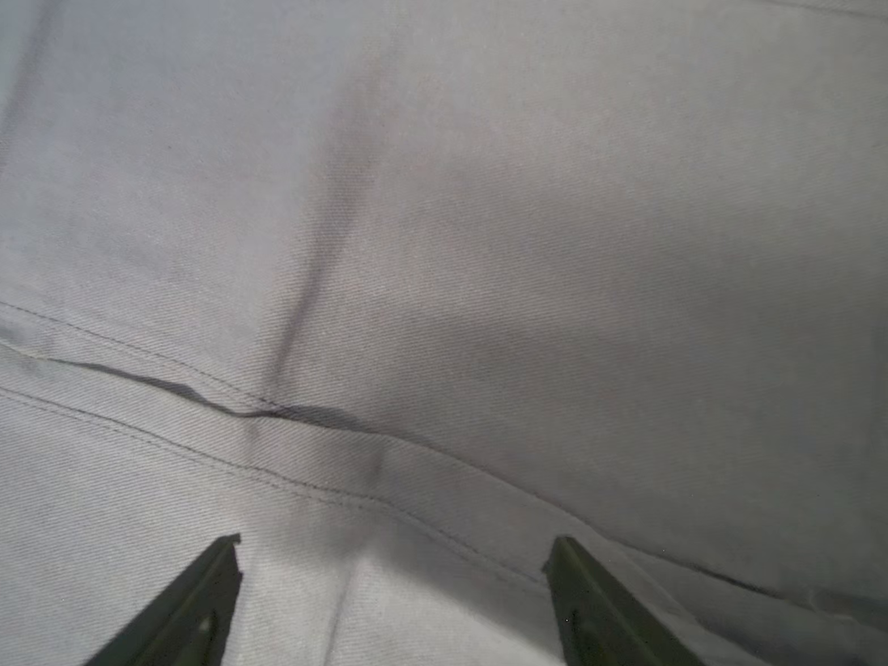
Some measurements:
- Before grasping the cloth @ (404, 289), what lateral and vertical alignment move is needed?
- Right 3 mm, then up 36 mm.
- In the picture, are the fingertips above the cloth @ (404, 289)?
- No.
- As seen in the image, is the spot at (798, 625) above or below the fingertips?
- Below.
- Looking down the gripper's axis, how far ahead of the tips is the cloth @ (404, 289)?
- 84 mm.
